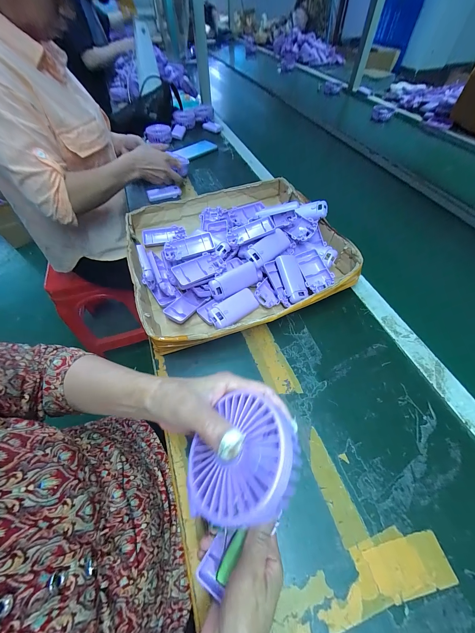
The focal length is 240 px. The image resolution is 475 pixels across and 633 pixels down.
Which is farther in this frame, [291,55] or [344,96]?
[291,55]

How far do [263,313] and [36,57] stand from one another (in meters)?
0.700

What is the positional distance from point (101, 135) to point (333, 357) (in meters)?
0.789

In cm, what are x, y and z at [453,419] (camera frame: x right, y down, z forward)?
(30.9, 14.7, 34.3)

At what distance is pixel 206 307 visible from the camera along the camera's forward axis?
43.8cm

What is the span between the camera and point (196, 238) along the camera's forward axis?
1.555ft

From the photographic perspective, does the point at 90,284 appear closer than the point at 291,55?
Yes

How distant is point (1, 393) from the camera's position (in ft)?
0.762

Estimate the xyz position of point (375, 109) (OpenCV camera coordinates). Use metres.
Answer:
(0.653, -0.980, 1.136)

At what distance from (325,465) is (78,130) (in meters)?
0.852

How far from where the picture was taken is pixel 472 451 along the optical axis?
0.321 meters

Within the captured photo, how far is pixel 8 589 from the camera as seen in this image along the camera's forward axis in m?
0.155

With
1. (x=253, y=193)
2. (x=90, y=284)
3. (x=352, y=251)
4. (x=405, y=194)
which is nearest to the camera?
(x=352, y=251)

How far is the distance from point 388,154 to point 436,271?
698 mm

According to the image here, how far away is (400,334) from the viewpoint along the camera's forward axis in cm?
41.8

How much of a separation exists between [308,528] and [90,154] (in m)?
0.872

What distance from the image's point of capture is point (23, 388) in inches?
10.40

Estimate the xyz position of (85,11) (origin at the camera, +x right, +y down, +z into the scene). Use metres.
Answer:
(-0.927, -1.860, 1.464)

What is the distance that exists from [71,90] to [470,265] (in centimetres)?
117.6

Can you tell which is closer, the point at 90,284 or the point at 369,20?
the point at 90,284

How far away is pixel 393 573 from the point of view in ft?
0.840

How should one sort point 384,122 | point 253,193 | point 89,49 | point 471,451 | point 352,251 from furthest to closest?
point 89,49, point 384,122, point 253,193, point 352,251, point 471,451

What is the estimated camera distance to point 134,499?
12.07 inches
